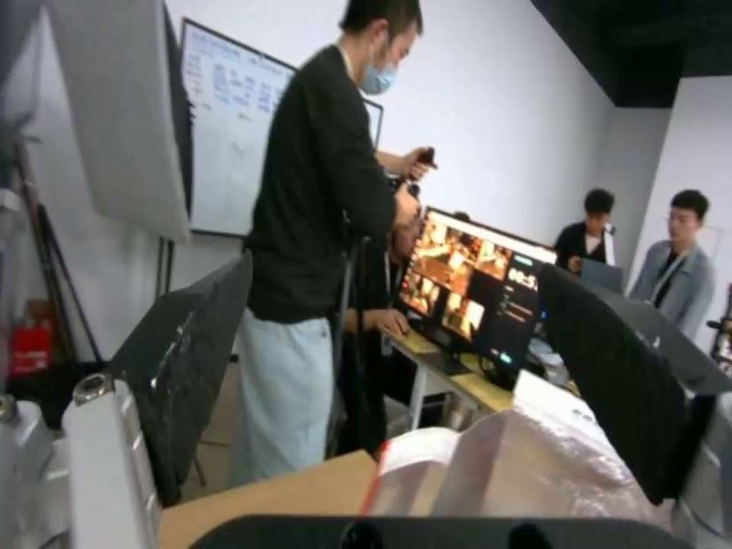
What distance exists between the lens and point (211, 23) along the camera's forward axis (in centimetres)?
234.9

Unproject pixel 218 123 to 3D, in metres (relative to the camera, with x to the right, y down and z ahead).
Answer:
(-0.932, -0.747, 2.385)

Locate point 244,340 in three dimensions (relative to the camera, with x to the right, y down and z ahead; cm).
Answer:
(-37.0, 14.6, 115.7)

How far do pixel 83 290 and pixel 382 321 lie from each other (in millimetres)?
1893

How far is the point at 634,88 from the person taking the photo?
5003 mm

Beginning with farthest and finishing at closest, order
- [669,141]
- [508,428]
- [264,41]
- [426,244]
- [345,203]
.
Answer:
[669,141] > [264,41] > [426,244] > [345,203] > [508,428]

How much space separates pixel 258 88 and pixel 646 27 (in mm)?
4791

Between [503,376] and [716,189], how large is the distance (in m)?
4.502

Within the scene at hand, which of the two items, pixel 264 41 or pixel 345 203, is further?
pixel 264 41

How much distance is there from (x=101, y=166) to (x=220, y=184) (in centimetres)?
100.6

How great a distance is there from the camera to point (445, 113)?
11.824 ft

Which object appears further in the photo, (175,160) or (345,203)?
(175,160)

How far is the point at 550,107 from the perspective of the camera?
14.942 ft

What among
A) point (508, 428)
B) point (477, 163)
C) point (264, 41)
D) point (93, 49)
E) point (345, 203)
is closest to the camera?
point (508, 428)

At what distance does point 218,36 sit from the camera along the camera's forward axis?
2.288 m

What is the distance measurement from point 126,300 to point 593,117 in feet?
19.099

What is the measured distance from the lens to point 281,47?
262.6 centimetres

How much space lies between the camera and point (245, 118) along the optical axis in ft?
8.117

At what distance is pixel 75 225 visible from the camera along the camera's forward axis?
2.205 meters

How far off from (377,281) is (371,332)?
1.012 feet

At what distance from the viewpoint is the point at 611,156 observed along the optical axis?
531.9cm

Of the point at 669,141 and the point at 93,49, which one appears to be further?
the point at 669,141

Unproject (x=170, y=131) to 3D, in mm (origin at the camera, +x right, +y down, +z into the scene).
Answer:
(-681, -390, 1306)
